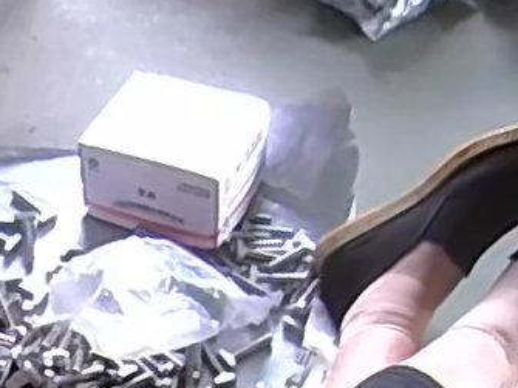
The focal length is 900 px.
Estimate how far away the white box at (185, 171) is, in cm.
89.0
